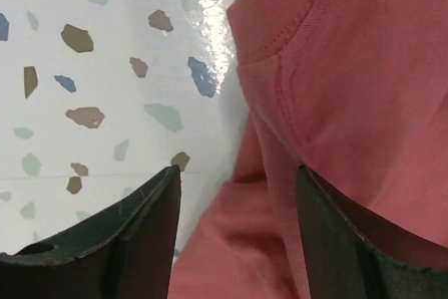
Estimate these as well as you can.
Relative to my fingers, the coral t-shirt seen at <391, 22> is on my right.
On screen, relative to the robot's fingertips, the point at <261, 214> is lower.
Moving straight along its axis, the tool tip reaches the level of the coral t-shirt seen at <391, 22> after 4.1 cm.
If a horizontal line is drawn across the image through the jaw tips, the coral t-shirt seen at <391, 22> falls above it.
